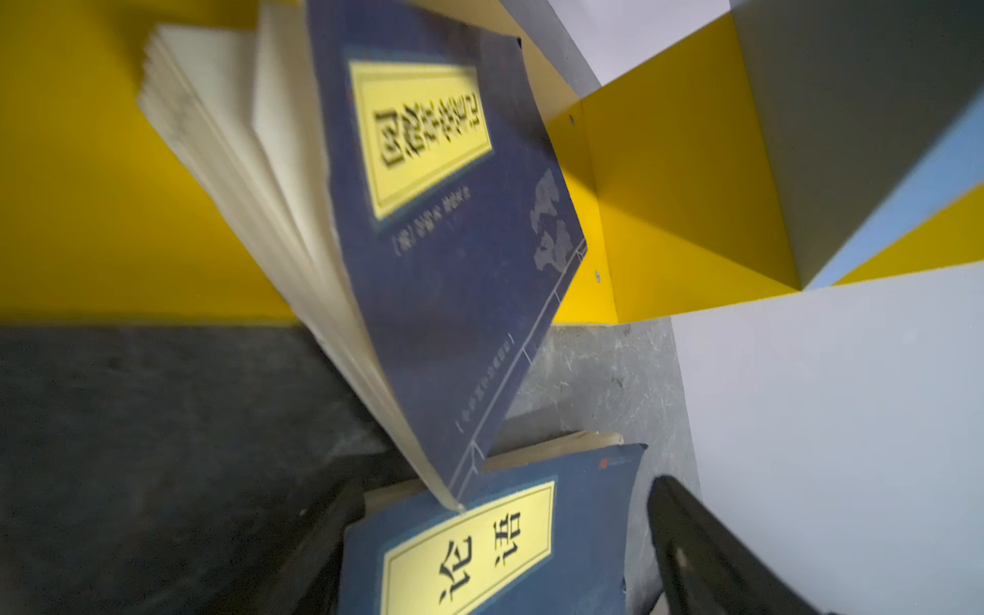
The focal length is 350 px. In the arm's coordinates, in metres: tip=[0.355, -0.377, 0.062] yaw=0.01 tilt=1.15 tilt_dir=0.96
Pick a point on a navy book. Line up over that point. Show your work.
Navy book: pixel (463, 246)
Where the gripper would land: (444, 497)
Error right in the picture ≈ -0.003 m
Error up in the picture ≈ 0.077 m
Picture right, in the arm's axes = (cos(yaw), sin(yaw)) = (cos(0.01), sin(0.01)) = (1.000, 0.010)
Picture up, in the arm's axes = (-sin(yaw), cos(yaw)) = (-0.010, 1.000)
Move = error right × picture right + error up × picture up = -0.003 × (1.000, 0.010) + 0.077 × (-0.010, 1.000) = (-0.004, 0.077) m
New position = tip + move = (0.355, -0.377) + (-0.004, 0.077) = (0.351, -0.300) m
Length of the move = √((-0.004)² + 0.077²) = 0.077 m
Lined up before moving (within 0.02 m)? 0.077 ≥ 0.02, so no
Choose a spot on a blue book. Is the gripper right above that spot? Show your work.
Blue book: pixel (531, 554)
Where the gripper would land: (444, 497)
Error right in the picture ≈ 0.054 m
Error up in the picture ≈ -0.025 m
Picture right, in the arm's axes = (cos(yaw), sin(yaw)) = (cos(0.01), sin(0.01)) = (1.000, 0.010)
Picture up, in the arm's axes = (-sin(yaw), cos(yaw)) = (-0.010, 1.000)
Move = error right × picture right + error up × picture up = 0.054 × (1.000, 0.010) + (-0.025) × (-0.010, 1.000) = (0.054, -0.024) m
New position = tip + move = (0.355, -0.377) + (0.054, -0.024) = (0.409, -0.401) m
Length of the move = √(0.054² + (-0.024)²) = 0.059 m
Lined up (within 0.02 m)? 0.059 ≥ 0.02, so no
